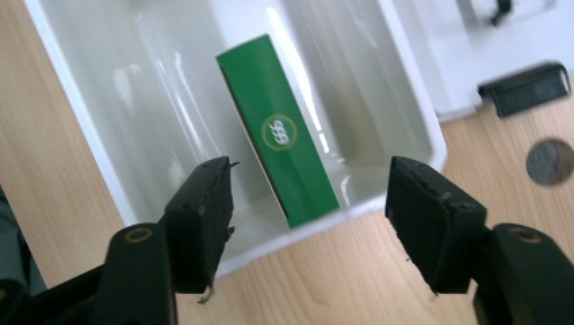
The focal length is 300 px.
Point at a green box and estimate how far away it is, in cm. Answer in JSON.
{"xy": [280, 129], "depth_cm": 13.9}
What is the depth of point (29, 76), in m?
0.279
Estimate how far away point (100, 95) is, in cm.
18.3
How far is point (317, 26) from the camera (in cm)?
27.2
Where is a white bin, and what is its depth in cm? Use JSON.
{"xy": [163, 102], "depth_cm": 27.7}
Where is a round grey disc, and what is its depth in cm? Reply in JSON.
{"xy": [551, 161], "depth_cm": 28.9}
